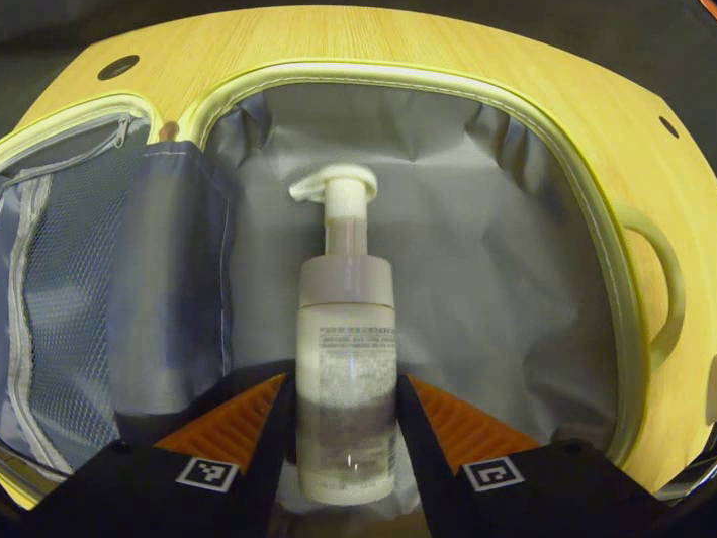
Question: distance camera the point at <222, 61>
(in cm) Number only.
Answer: 24.5

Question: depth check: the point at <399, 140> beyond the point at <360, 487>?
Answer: Yes.

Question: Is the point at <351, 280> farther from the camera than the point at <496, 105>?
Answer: No.

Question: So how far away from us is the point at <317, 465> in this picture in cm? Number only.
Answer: 11.2

